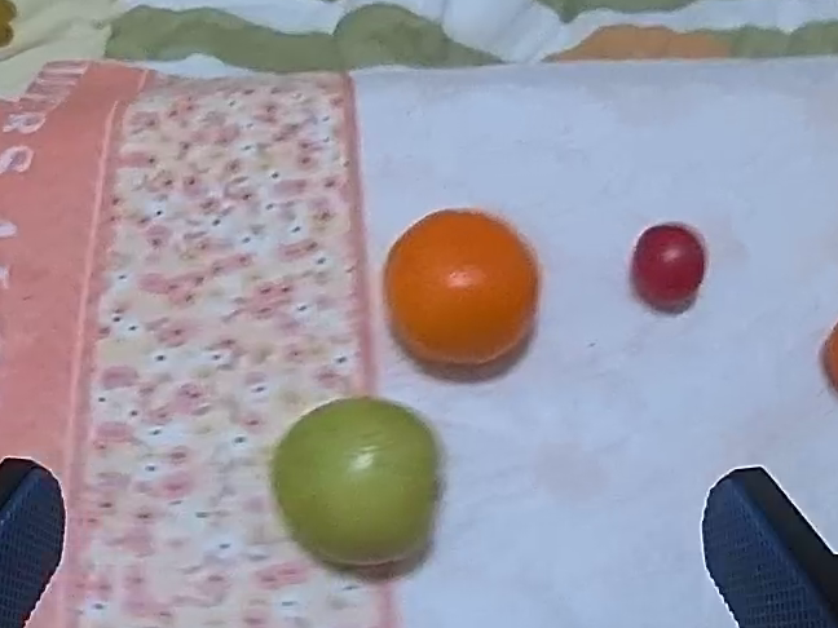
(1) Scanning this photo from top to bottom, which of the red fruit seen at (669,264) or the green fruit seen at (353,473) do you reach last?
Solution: The green fruit
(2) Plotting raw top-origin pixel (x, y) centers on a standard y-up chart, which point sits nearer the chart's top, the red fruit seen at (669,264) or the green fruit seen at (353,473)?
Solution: The green fruit
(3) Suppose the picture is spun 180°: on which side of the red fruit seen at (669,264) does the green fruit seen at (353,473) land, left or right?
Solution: Right
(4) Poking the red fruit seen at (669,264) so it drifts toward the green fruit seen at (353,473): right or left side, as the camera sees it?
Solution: Right
